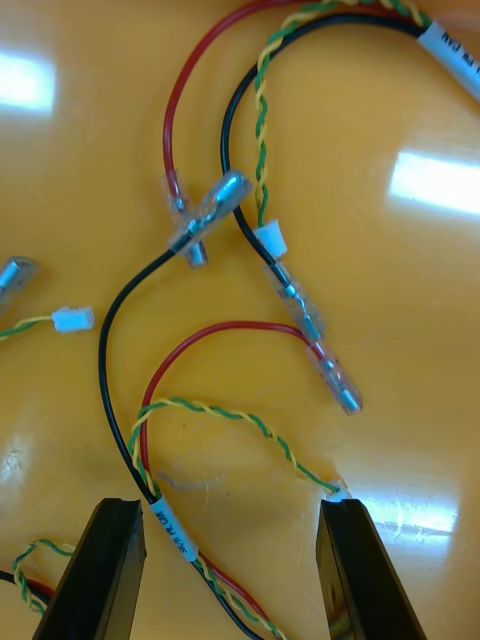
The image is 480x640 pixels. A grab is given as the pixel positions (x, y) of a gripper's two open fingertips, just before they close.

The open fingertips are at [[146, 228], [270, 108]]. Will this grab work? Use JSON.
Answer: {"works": false, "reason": "slips"}

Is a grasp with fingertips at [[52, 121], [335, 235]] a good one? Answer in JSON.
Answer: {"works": true}

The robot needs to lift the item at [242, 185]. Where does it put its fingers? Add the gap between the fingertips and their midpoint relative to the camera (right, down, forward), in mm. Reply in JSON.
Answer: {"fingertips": [[58, 137], [300, 270]], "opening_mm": 62, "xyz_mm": [-11, -26, 91]}

